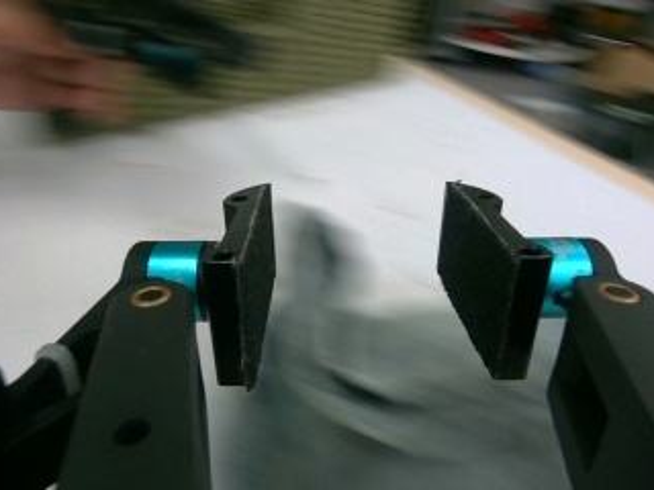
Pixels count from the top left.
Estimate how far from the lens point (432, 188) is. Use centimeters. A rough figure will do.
36 cm from the camera.
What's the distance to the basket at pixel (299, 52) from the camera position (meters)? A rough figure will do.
Depth: 0.42 m.
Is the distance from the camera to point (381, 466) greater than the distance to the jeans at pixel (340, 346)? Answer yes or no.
No.
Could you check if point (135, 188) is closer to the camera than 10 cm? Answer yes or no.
No.
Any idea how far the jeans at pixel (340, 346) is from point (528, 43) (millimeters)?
Just about 2789 mm.
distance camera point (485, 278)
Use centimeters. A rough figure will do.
Close to 9 cm.
